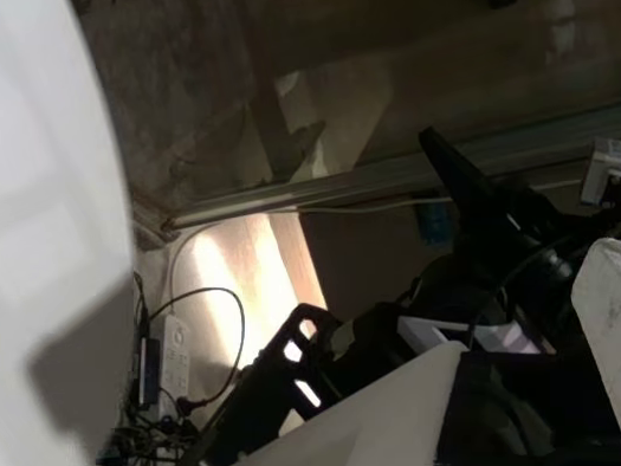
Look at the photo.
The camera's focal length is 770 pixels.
Of the spot at pixel [5, 451] and the spot at pixel [528, 304], the more distant from the viewpoint is the spot at pixel [528, 304].
From where the picture was taken, the spot at pixel [407, 332] is about 64.1 centimetres away.
The spot at pixel [8, 459] appears at a camera distance of 38.8 centimetres.
Straight-line distance, the spot at pixel [528, 304] to the spot at pixel [25, 448]: 37.7 centimetres.
The distance separating the spot at pixel [8, 459] and the spot at pixel [21, 441] is roughly 1.4 centimetres.
The range from the camera to the spot at pixel [28, 425] is 40.9 centimetres.
